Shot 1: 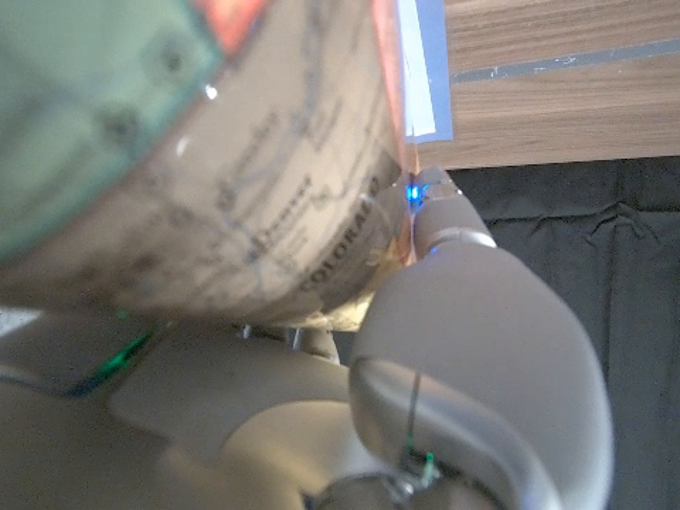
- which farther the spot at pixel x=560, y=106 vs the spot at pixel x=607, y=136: The spot at pixel x=607, y=136
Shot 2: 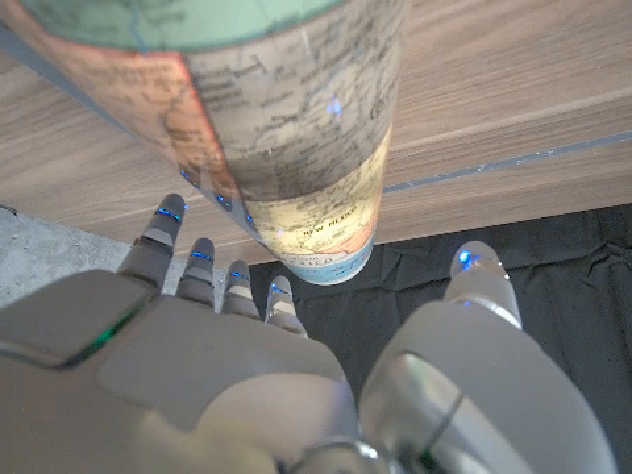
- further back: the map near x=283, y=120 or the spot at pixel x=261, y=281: The spot at pixel x=261, y=281
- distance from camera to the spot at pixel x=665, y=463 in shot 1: 23 inches
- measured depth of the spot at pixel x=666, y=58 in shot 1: 11 inches
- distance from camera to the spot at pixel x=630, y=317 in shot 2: 22 inches
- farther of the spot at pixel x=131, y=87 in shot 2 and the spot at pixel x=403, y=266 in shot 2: The spot at pixel x=403, y=266 in shot 2
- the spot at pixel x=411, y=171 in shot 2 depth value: 13 inches
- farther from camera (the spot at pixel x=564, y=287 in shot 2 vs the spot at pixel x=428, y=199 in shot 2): The spot at pixel x=564, y=287 in shot 2
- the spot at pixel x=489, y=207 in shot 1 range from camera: 25 inches
